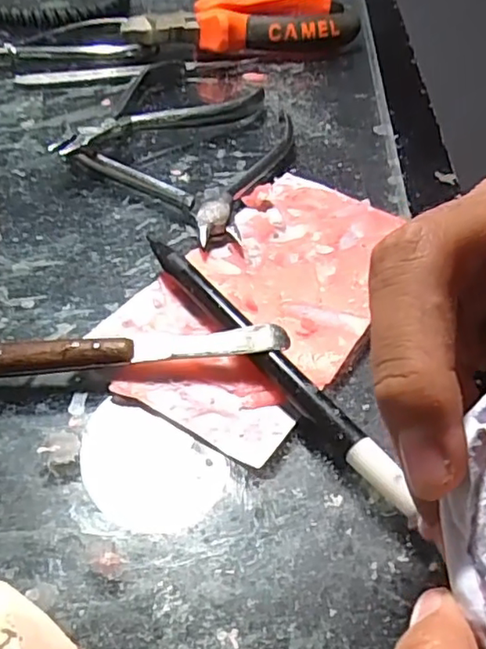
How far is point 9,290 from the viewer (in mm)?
218

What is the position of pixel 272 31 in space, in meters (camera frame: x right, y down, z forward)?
(0.018, -0.180, 0.378)

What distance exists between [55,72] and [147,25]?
6.2 centimetres

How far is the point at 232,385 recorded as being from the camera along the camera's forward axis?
0.191 meters

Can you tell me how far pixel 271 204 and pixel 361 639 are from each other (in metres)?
0.178

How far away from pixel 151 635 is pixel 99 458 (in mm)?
50

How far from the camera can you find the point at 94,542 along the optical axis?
15.3cm

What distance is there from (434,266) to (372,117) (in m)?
0.253

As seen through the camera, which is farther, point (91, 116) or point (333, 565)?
point (91, 116)

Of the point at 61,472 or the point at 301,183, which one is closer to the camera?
the point at 61,472

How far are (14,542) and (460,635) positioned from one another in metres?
0.111

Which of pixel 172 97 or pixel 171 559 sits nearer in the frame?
pixel 171 559

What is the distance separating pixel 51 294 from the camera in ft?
0.719

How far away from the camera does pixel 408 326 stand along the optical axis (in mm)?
110

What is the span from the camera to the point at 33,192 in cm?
26.3

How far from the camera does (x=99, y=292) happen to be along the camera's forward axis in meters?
0.223

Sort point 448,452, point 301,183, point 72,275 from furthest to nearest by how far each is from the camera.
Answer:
point 301,183
point 72,275
point 448,452

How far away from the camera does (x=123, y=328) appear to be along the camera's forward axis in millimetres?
206

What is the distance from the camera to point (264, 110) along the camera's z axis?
1.099 ft

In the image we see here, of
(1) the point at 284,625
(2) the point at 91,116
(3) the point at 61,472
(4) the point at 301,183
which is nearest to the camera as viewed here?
(1) the point at 284,625

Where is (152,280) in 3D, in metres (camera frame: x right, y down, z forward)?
(-0.034, -0.016, 0.224)

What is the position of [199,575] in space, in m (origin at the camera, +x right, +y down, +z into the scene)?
(-0.011, 0.065, 0.153)

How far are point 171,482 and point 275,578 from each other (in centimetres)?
3.8
